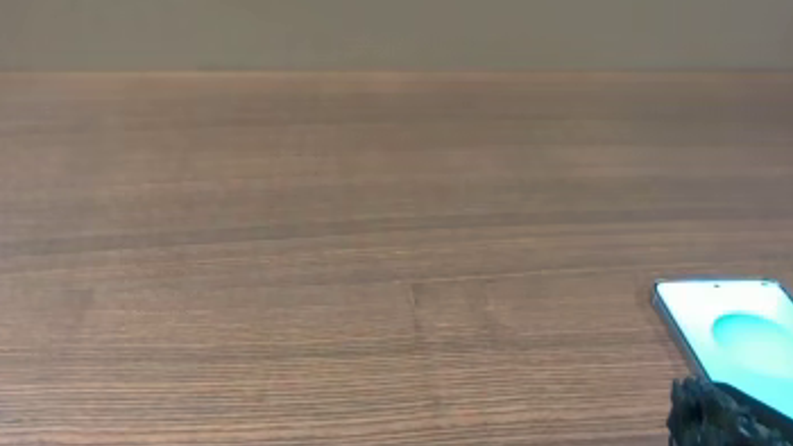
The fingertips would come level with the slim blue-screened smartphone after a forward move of 7.9 inches.
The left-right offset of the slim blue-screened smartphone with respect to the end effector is 7.7 inches to the right.
